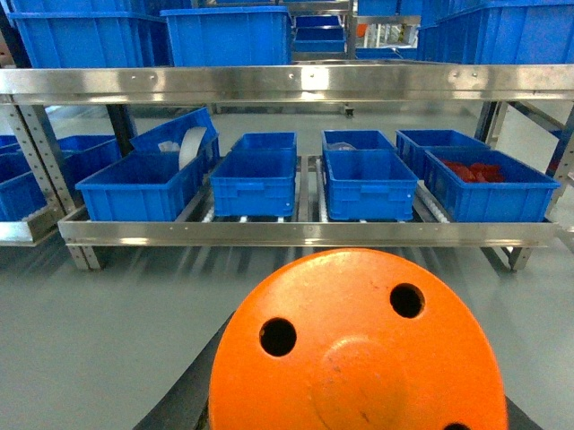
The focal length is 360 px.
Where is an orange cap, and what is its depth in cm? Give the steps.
Position in the image: (359, 346)
Endpoints: (221, 339), (487, 339)
Size in pixels = 487 - 221 = 266 px
Actual size: about 5.6 cm
Depth = focal length * actual size / size in pixels = 360 * 5.6 / 266 = 7.6 cm
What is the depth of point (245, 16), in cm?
97.4
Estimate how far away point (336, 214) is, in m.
1.376
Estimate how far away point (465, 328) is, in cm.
7.6
